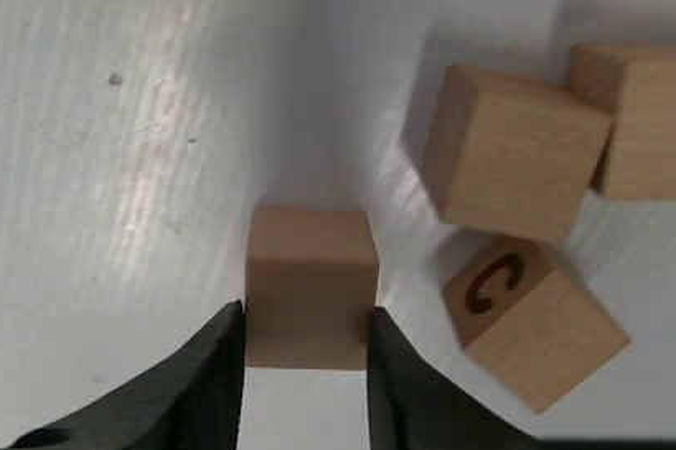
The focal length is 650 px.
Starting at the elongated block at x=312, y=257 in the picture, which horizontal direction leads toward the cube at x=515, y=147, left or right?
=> right
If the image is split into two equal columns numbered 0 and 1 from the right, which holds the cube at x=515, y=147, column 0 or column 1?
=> column 0
